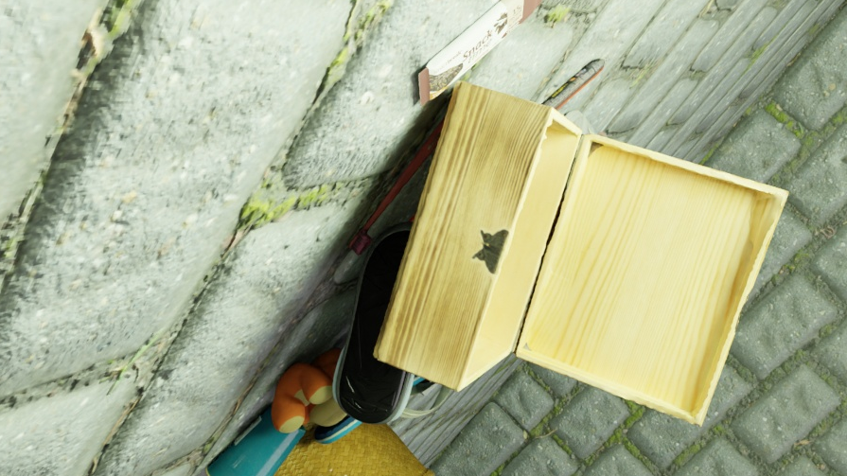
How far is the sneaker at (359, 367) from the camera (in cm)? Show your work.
Opposite edges: (386, 231), (385, 422)
Real span across the view ~ 23.4 cm
Span in the image = sqrt((386 - 385)**2 + (422 - 231)**2) = 191 px
Focal length ~ 870 px
Distance from the camera = focal length * real span / span in the image = 870 * 23.4 / 191 = 106.6 cm
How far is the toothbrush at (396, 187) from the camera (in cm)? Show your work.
Opposite edges: (443, 122), (353, 252)
Real span across the view ~ 16.3 cm
Span in the image = sqrt((443 - 353)**2 + (252 - 122)**2) = 158 px
Distance from the camera = focal length * real span / span in the image = 870 * 16.3 / 158 = 89.8 cm
